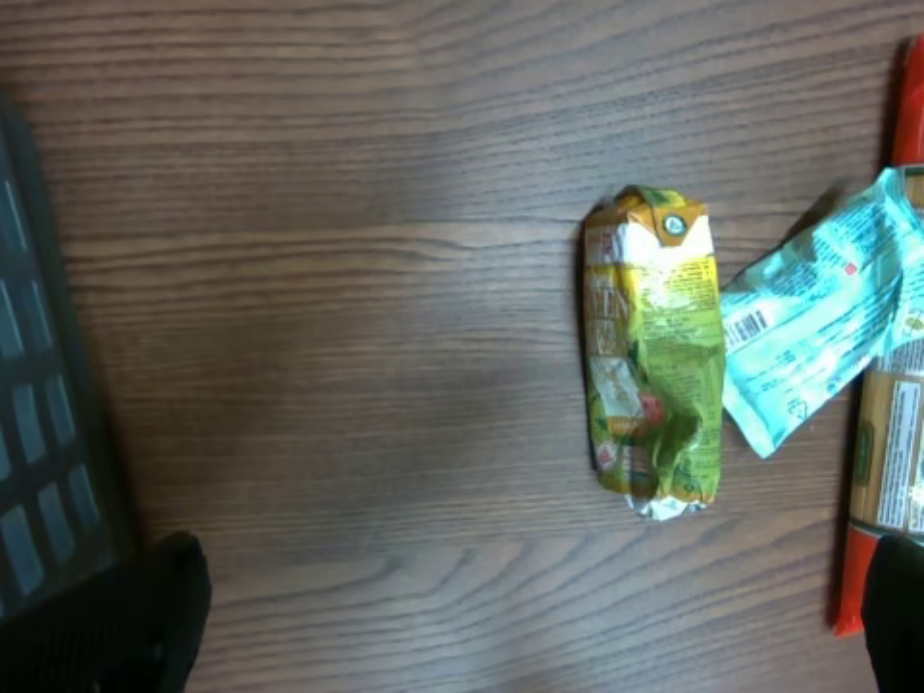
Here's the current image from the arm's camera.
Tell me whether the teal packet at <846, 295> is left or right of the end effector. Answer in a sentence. The lateral correction needed for the teal packet at <846, 295> is to the right.
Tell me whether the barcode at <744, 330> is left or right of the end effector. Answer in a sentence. The lateral correction needed for the barcode at <744, 330> is to the right.
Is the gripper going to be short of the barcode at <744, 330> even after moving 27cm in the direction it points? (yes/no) no
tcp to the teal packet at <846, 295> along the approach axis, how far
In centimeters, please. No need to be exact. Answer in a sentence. The forward offset of the teal packet at <846, 295> from the gripper's fingertips along the gripper's pointing direction is 20cm.
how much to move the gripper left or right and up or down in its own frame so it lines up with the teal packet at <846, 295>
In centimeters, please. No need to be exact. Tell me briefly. It's 15cm right and 3cm down in the gripper's frame.
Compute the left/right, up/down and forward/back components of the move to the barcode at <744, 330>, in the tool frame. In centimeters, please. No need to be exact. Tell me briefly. Shift 10cm right, 5cm down and 20cm forward.
